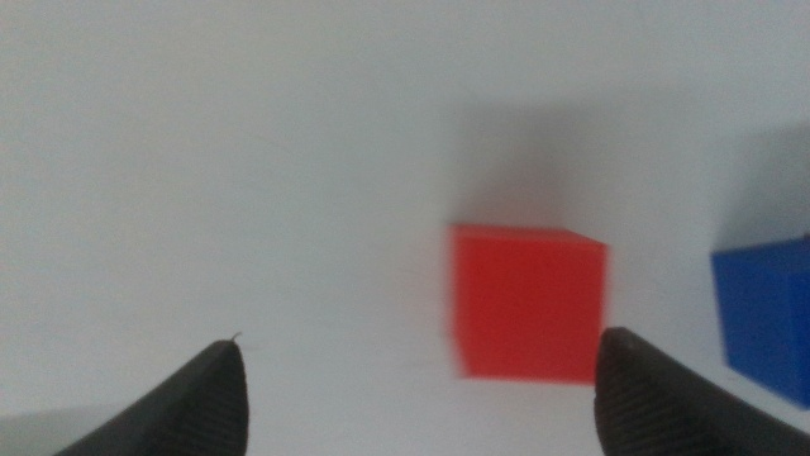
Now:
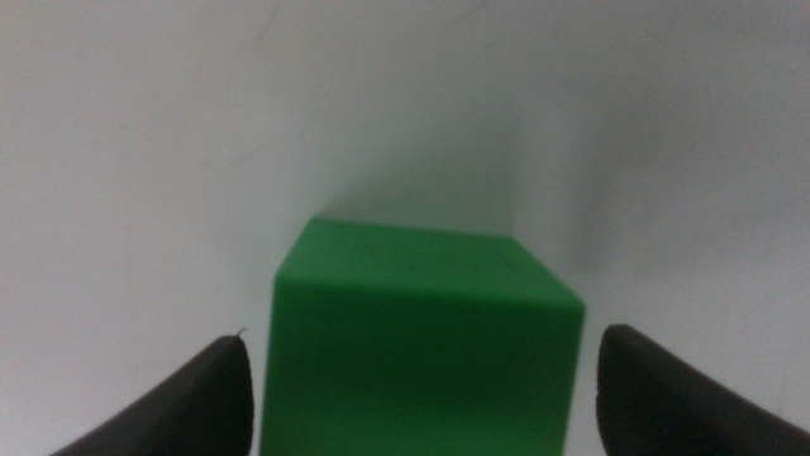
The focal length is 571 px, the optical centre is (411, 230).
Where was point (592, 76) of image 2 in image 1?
[80, 408]
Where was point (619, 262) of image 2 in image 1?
out of view
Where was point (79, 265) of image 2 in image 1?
out of view
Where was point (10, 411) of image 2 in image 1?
out of view
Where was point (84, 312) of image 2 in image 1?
out of view
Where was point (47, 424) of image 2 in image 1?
out of view
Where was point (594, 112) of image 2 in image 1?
[89, 424]
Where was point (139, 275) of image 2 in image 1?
out of view
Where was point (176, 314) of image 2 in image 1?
out of view
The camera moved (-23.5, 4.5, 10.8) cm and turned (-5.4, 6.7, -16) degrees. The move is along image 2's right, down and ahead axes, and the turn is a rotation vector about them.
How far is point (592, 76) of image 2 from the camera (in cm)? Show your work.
Same point in image 1: (80, 408)
Lens distortion: small
Without the rotation = (80, 408) rotated by (5.4, -6.7, 16) degrees = (-41, 250)
Disparity in x = -41 - 592 = -633 px
Pixels from centre = -41 - 411 = -452 px
Depth = (focal length * move right - pixels from centre * move ahead) / disparity = (571 * (-23.5) - (-452) * 10.8) / (-633) = (-13418.5 - (-4881.6)) / (-633) = -8536.9 / (-633) = 13.5 cm
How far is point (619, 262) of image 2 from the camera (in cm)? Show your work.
Same point in image 1: out of view, so can't triangulate
Estimated depth ~ 14.6 cm
